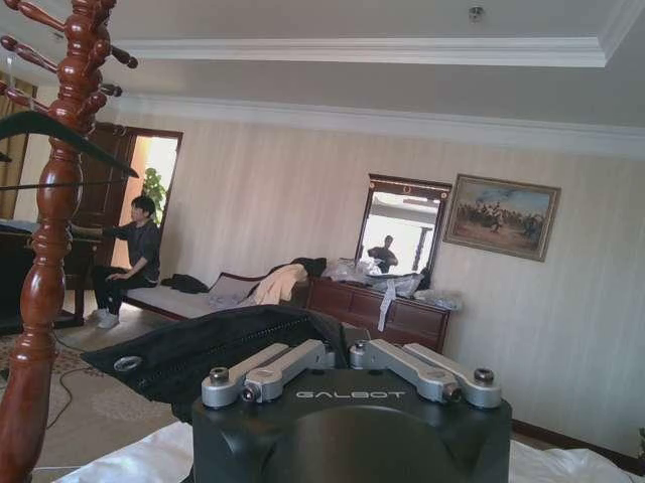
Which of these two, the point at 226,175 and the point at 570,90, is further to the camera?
the point at 226,175

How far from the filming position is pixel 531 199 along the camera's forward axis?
3254 millimetres

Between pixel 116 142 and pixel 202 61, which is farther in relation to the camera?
pixel 116 142

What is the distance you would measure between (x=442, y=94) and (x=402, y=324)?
186.0 cm

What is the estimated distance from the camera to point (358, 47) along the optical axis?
2.83m

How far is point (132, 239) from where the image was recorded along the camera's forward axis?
12.752 feet

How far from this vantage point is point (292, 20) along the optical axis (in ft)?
9.00

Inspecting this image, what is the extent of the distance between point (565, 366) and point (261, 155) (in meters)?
3.42

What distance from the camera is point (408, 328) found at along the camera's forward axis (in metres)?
3.08

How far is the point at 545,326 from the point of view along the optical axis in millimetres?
3170

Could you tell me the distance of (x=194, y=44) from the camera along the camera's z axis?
3.38m

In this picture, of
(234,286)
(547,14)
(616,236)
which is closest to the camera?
(547,14)

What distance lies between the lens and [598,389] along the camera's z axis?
301.1 centimetres

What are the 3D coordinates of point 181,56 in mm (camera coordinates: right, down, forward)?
(-1188, -1640, 3426)

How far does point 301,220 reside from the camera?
4.03 metres

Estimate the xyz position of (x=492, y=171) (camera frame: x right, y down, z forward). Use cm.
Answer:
(150.8, -62.7, 339.6)

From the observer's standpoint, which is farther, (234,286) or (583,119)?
(234,286)

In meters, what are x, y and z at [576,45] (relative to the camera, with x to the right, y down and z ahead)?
(1.526, -1.170, 2.301)

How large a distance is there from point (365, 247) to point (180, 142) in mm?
2611

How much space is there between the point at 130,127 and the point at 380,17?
3726 millimetres

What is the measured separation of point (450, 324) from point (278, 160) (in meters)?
2.36

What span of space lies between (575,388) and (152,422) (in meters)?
3.08

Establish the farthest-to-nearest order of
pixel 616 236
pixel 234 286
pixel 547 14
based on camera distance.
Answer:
pixel 234 286, pixel 616 236, pixel 547 14
